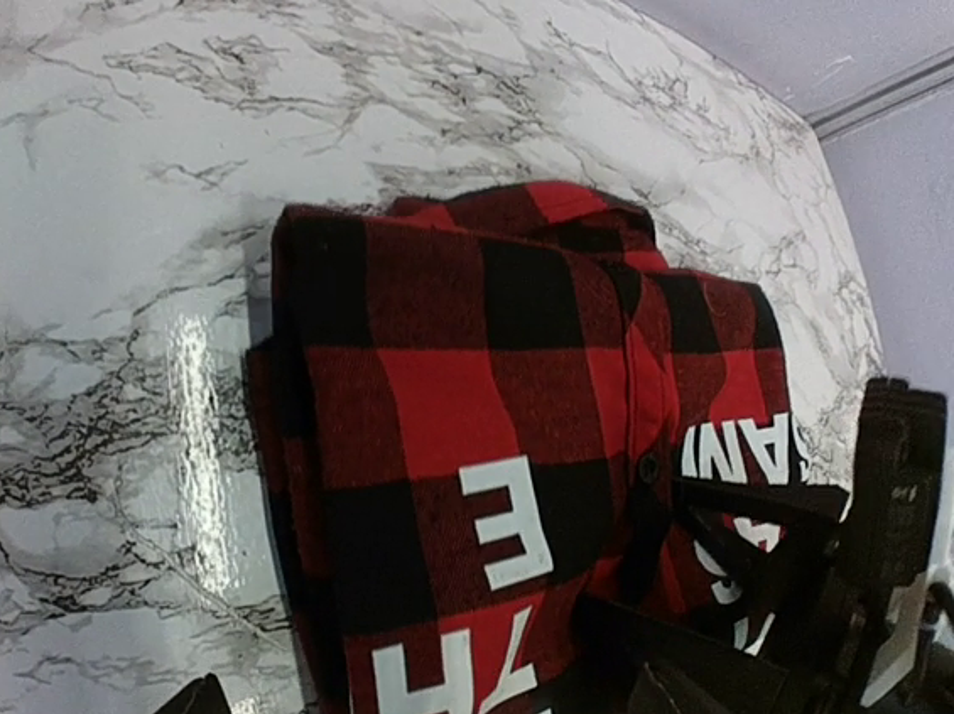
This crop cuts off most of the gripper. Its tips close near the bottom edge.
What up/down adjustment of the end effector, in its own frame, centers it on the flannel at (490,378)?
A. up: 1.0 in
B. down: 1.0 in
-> A
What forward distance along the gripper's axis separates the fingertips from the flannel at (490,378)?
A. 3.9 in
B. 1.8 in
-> A
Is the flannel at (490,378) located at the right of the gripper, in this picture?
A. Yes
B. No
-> A
